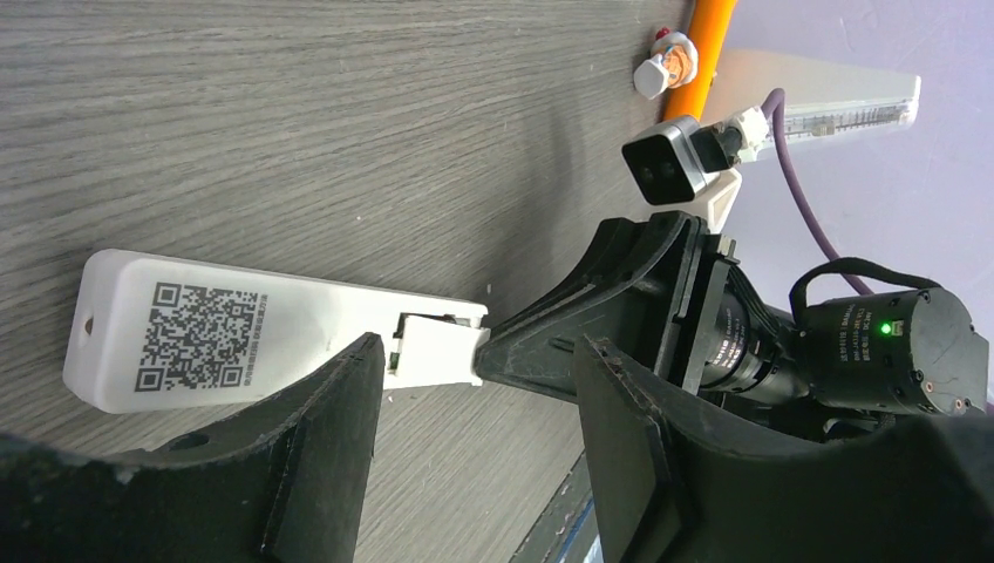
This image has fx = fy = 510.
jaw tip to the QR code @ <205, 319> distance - 7.4 centimetres
